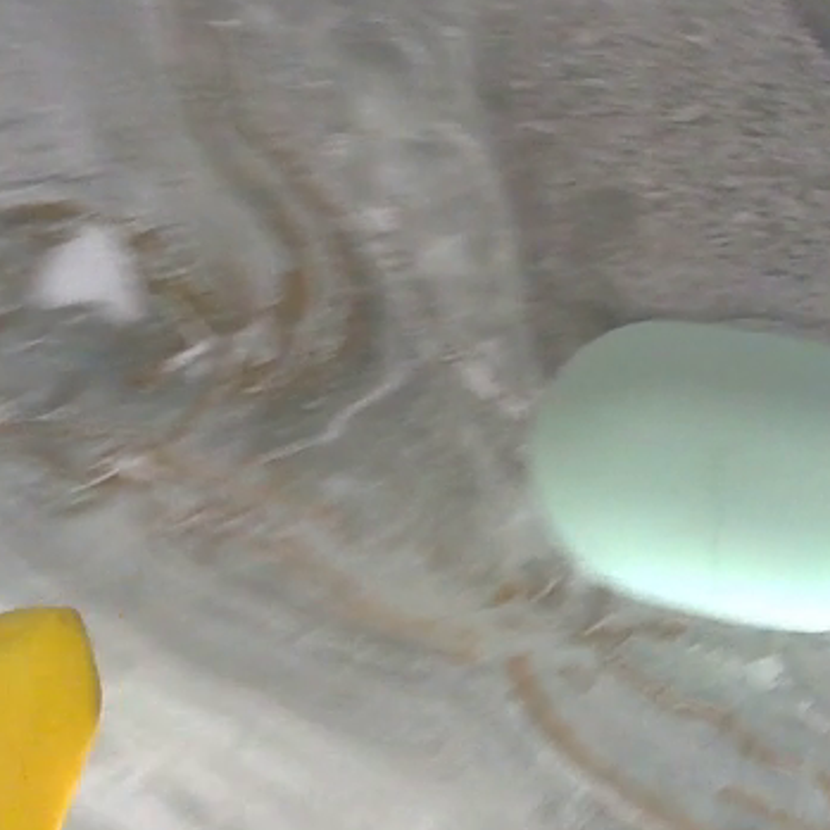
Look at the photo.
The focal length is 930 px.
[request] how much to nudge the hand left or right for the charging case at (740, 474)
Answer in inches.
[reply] Right by 1.1 in
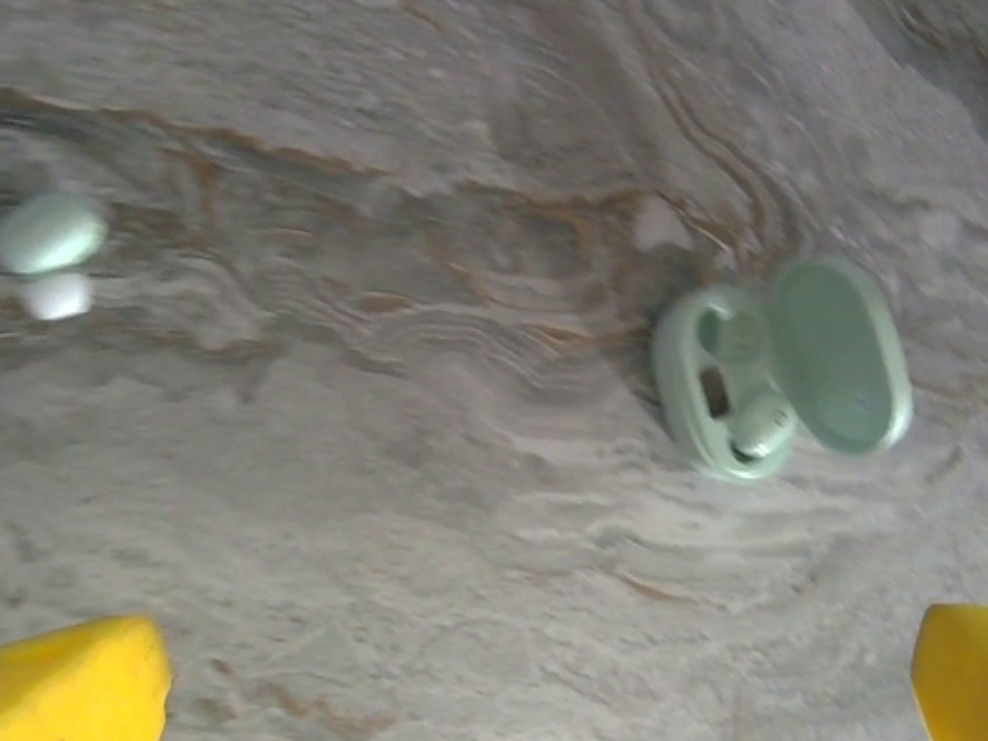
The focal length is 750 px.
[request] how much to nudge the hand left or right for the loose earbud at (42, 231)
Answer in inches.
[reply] Left by 4.1 in
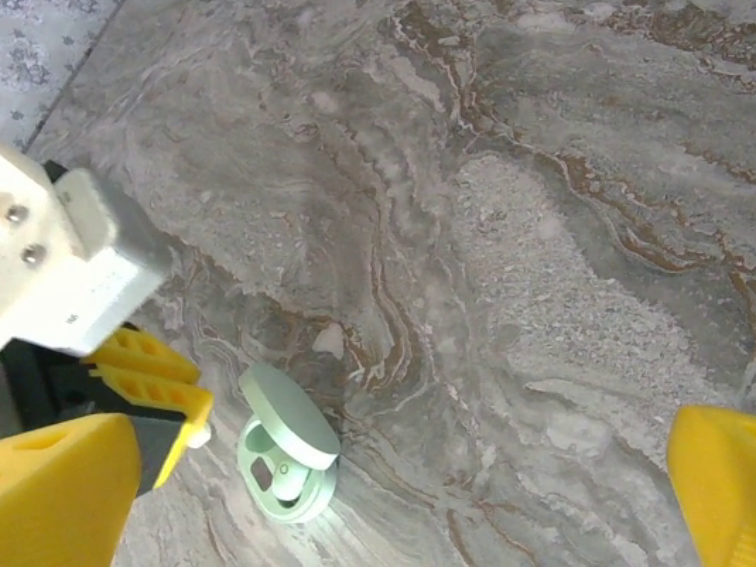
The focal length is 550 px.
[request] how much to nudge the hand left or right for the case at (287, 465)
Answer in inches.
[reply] Left by 1.9 in
